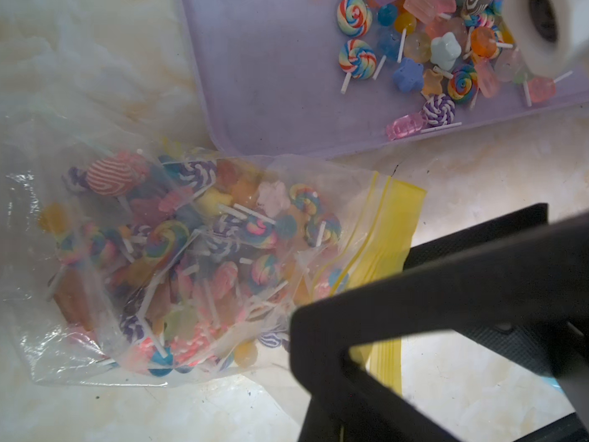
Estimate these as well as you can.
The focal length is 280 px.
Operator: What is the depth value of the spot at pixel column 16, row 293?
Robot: Around 18.5 cm
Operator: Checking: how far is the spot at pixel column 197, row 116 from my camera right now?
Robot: Around 19.9 cm
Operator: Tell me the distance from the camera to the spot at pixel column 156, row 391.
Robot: Around 19.7 cm
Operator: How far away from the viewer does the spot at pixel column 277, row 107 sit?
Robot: Around 20.0 cm
